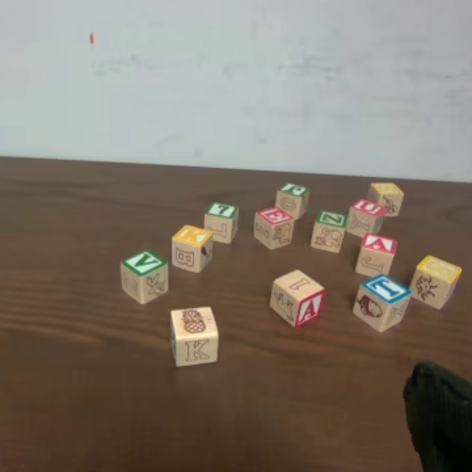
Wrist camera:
(1) left shift needed to align gripper with the blue-lettered cube at pixel x=382, y=302? Yes or no?
Solution: no
(2) Check whether the pineapple-faced cube at pixel x=196, y=338 sits less than 35 centimeters away from the jaw tips. Yes or no?
Solution: yes
(3) whats the distance to the yellow-faced cube at pixel x=192, y=237 from the gripper fingers
Answer in cm. Answer in a sentence.
Solution: Distance from the claw tips to the yellow-faced cube at pixel x=192, y=237 is estimated at 30.5 centimeters.
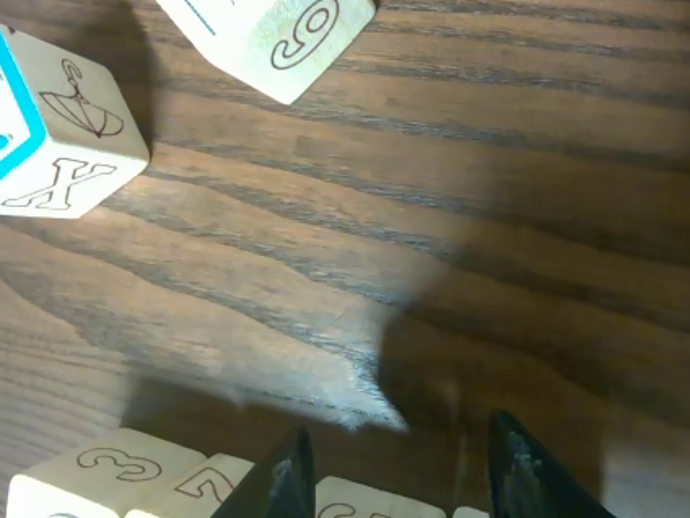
(4) left shift needed to align gripper with the blue-lettered cube at pixel x=34, y=140? Yes or no?
Solution: yes
